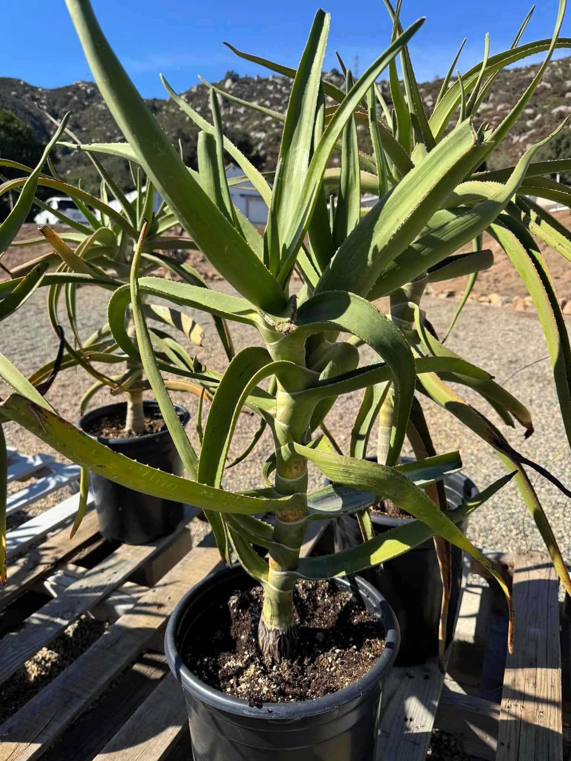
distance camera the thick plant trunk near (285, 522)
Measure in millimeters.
It's roughly 797 millimetres from the lens.

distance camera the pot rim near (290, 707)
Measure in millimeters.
It's roughly 734 millimetres from the lens.

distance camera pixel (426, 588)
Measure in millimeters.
It's roughly 1111 millimetres from the lens.

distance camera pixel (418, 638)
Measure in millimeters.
It's roughly 1105 millimetres from the lens.

